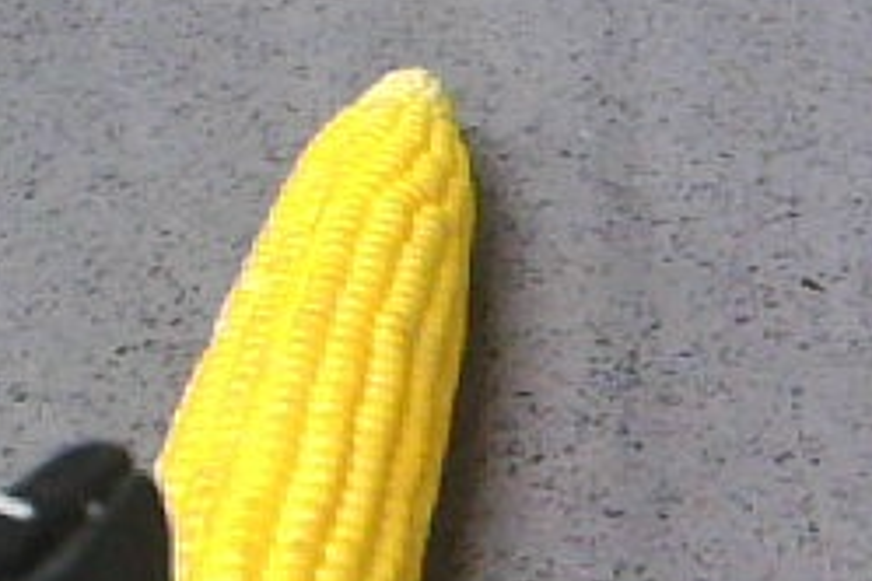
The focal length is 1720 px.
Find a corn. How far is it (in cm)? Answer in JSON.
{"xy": [299, 470], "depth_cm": 29.9}
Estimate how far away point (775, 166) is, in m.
0.431
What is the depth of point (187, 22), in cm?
49.3
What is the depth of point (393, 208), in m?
0.357
